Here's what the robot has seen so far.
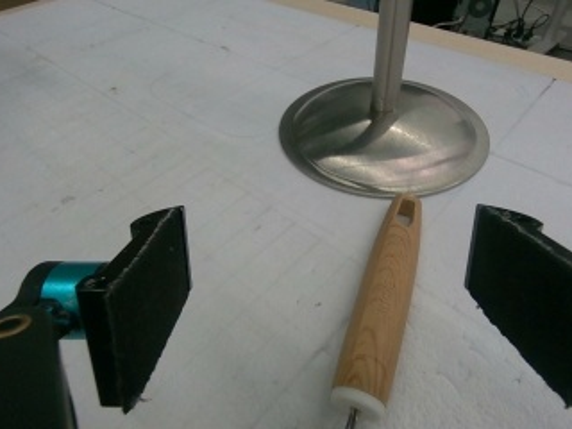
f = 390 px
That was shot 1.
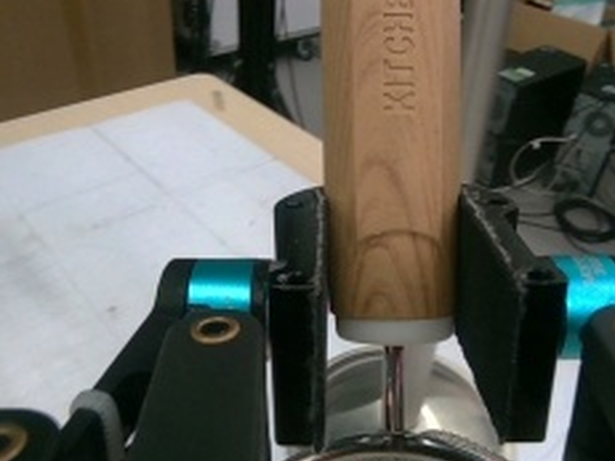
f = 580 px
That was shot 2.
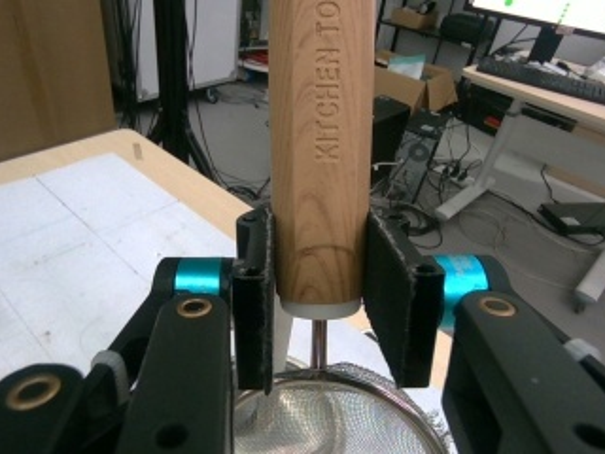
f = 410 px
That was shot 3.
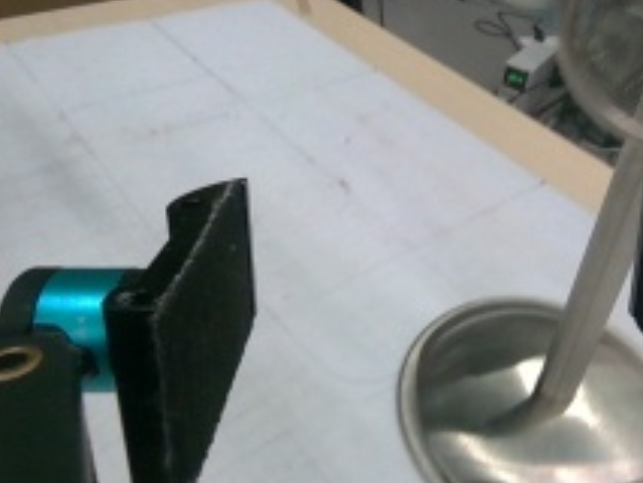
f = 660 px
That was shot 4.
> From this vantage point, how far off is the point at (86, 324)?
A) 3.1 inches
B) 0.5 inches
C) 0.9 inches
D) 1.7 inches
A
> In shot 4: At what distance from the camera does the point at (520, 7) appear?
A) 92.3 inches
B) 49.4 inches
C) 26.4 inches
A
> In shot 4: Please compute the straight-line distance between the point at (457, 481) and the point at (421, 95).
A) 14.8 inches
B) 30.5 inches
A
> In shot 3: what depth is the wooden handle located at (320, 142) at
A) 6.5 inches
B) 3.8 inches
B
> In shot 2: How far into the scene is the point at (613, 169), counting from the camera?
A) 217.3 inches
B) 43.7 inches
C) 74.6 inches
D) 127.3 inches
C
